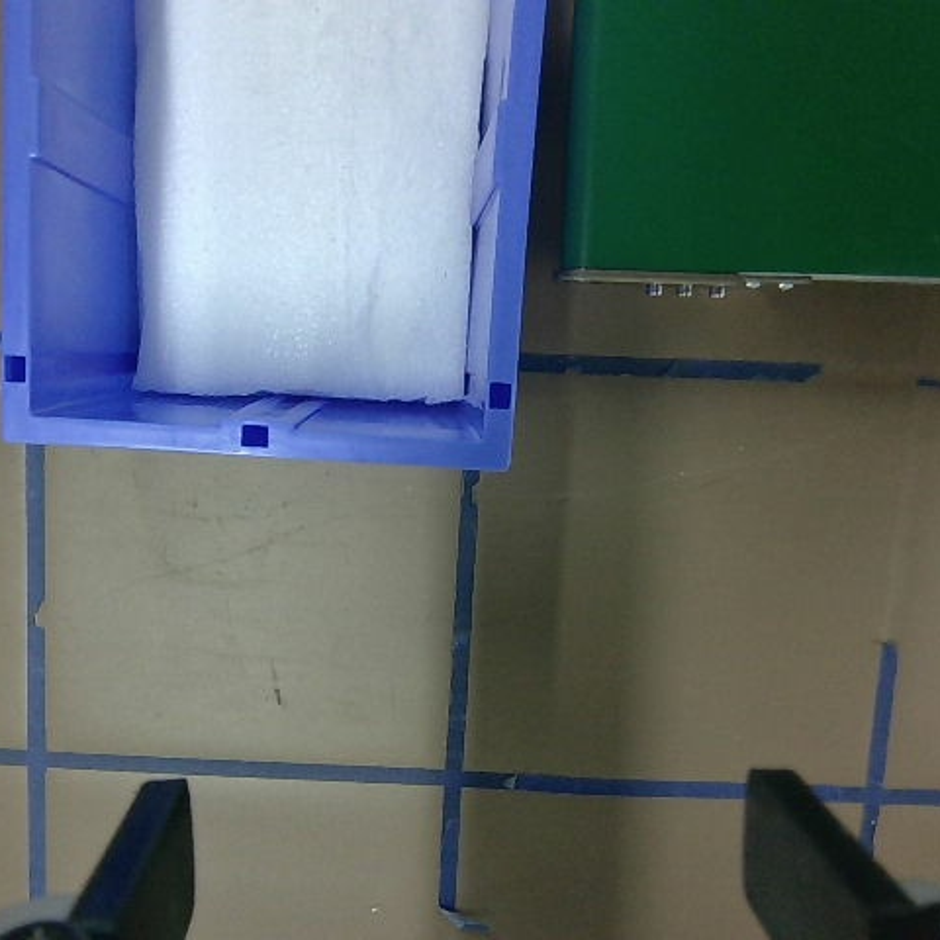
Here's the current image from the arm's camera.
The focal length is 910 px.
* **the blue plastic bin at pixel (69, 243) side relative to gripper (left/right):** Left.
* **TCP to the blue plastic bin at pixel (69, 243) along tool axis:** 24 centimetres.
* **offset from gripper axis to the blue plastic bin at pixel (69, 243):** Left by 15 centimetres / up by 13 centimetres.
